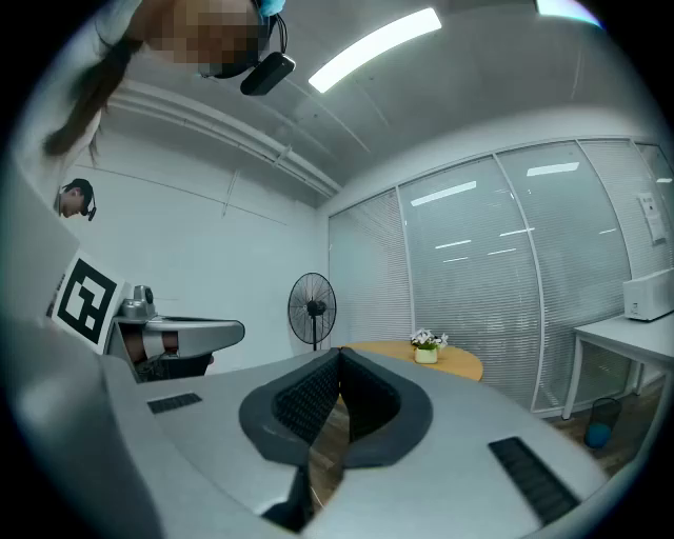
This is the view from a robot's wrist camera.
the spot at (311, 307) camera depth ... 173.4 cm
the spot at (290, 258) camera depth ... 208.9 cm
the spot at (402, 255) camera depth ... 156.0 cm
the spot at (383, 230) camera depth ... 176.1 cm
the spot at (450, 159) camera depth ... 130.2 cm
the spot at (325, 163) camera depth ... 267.5 cm
